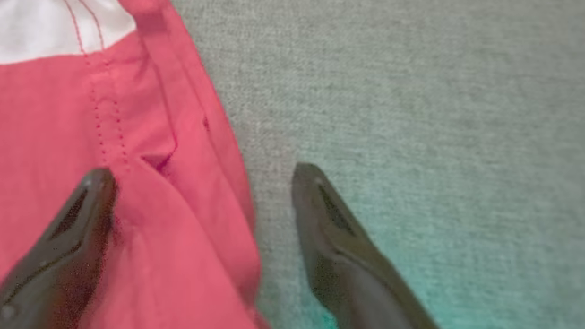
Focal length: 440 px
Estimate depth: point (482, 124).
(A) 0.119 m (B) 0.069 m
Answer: (A) 0.119 m
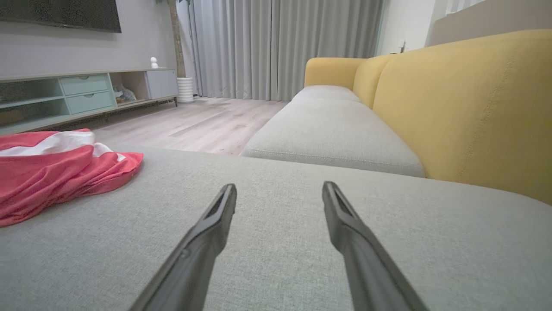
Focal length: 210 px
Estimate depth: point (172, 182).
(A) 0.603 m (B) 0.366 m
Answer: (B) 0.366 m
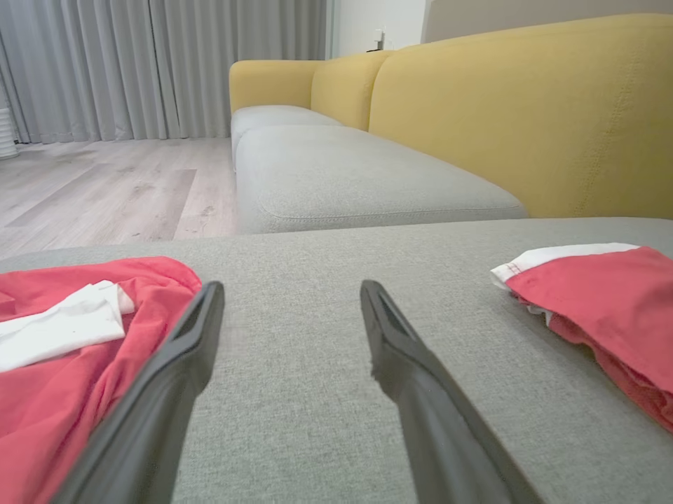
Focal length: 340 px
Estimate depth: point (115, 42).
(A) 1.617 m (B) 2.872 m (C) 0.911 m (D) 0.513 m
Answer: (B) 2.872 m
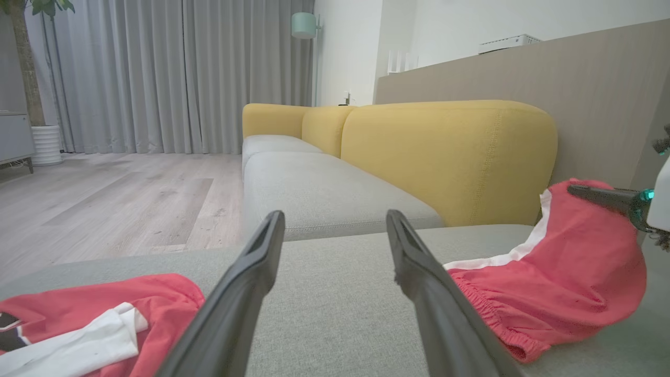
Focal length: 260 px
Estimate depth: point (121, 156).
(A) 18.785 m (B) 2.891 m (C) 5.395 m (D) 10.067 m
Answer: (B) 2.891 m
